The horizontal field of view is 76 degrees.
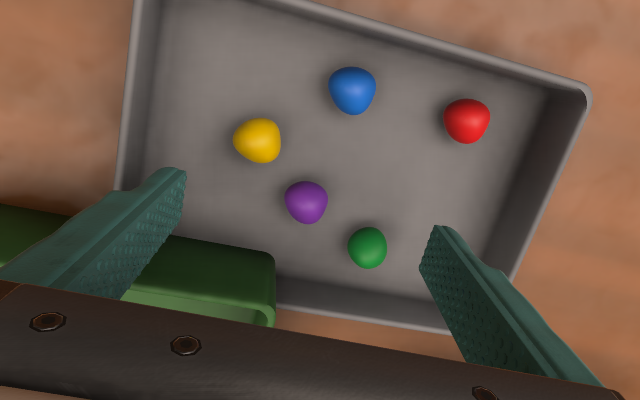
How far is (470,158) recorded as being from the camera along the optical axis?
223 mm

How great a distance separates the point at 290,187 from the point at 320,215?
0.020m

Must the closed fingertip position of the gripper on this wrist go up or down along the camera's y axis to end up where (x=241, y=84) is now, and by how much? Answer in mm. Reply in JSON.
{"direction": "up", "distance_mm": 65}

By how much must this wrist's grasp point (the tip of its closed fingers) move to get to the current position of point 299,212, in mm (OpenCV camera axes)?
(-5, -4, 17)

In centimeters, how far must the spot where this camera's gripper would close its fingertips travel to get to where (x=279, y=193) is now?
3.9

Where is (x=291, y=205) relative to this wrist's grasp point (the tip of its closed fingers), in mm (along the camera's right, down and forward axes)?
(-9, -7, 17)

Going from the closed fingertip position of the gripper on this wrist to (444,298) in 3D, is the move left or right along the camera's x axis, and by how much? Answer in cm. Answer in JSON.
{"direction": "right", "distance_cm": 5.3}

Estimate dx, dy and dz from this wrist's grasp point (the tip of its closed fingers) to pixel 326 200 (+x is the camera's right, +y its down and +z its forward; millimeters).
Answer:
(8, -10, 22)

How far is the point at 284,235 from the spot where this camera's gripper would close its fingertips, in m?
0.045

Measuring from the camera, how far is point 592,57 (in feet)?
0.708

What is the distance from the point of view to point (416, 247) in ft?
0.781

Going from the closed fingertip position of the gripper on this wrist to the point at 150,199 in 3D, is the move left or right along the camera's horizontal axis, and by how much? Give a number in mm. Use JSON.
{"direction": "left", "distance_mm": 52}

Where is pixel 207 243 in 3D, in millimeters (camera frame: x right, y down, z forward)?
(-60, 23, 221)

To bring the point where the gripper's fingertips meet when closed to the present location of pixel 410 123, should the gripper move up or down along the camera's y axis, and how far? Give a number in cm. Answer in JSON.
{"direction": "up", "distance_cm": 5.0}

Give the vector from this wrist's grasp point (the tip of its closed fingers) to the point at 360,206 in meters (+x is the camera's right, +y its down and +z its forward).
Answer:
(0.027, -0.007, 0.040)

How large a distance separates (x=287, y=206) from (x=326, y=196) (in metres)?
0.020

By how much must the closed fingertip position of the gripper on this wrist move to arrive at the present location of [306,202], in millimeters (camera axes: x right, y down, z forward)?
(-1, -9, 14)

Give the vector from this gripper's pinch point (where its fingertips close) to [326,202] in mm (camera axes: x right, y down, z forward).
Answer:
(8, -9, 22)

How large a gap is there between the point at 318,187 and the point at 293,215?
19mm

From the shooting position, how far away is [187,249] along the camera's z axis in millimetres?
209
